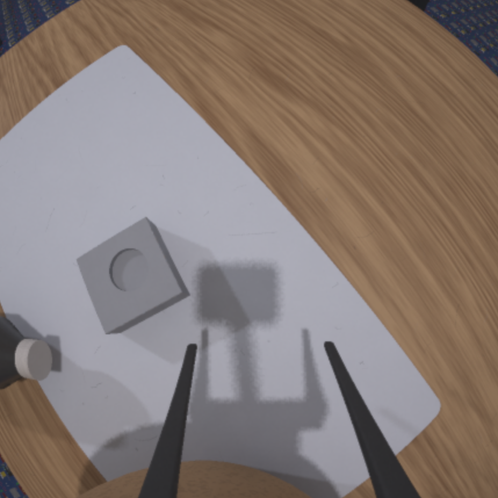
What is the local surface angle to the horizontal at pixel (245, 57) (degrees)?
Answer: 0
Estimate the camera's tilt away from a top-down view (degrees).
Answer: 13
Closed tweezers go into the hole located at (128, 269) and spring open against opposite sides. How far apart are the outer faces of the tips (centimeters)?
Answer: 2.9
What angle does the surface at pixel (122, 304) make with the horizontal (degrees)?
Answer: 0
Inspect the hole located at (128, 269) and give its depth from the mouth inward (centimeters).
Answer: 0.5
